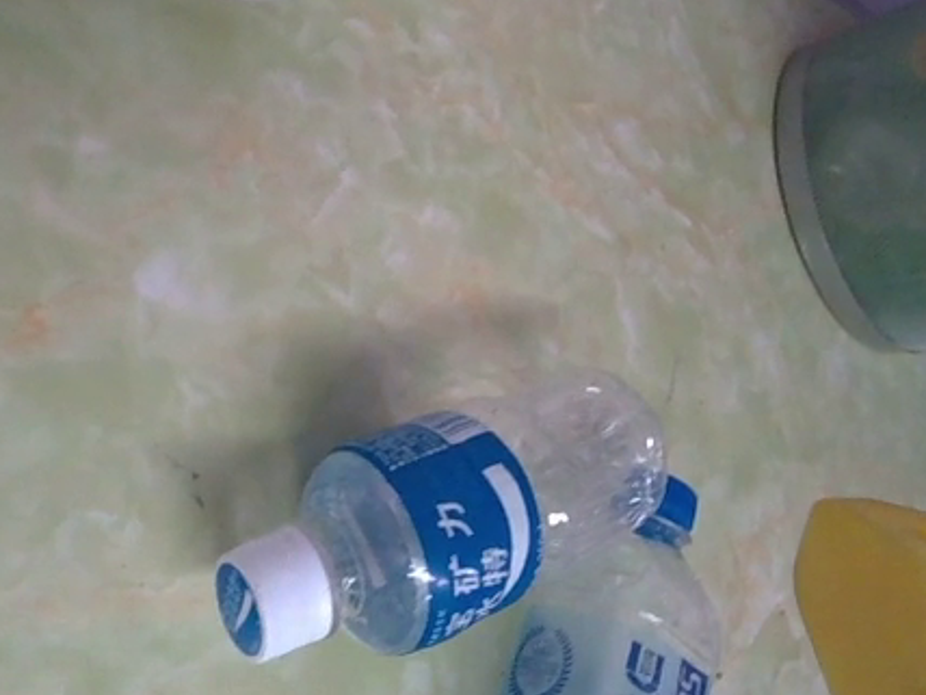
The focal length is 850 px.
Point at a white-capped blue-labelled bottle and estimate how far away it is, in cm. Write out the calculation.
Position in the image: (429, 525)
Endpoints: (405, 425), (477, 620)
Span in pixels = sqrt((477 - 405)**2 + (620 - 425)**2) = 208 px
True span ~ 5.8 cm
Distance = focal length * true span / span in pixels = 850 * 5.8 / 208 = 23.7 cm
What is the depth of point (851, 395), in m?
0.511
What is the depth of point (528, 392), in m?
0.299
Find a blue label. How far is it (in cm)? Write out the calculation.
Position in the image: (466, 494)
Endpoints: (419, 418), (491, 611)
Span in pixels = sqrt((491 - 419)**2 + (611 - 418)**2) = 206 px
True span ~ 5.8 cm
Distance = focal length * true span / span in pixels = 850 * 5.8 / 206 = 23.9 cm
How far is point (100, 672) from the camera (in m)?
0.233
